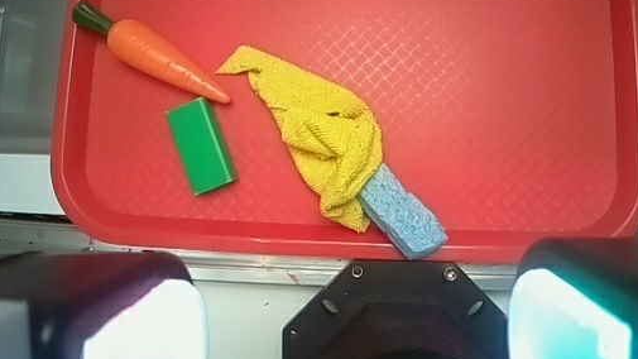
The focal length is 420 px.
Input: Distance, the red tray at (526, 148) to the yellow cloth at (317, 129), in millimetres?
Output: Around 145 millimetres, point to point.
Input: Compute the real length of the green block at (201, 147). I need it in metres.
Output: around 0.058 metres
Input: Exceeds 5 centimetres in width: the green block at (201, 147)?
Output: no
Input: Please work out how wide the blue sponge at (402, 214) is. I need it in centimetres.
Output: I'd say 2.8 centimetres.
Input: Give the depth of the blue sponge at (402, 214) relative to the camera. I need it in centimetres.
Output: That's 24.8 centimetres.
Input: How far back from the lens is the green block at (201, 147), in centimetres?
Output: Looks like 26.9 centimetres.
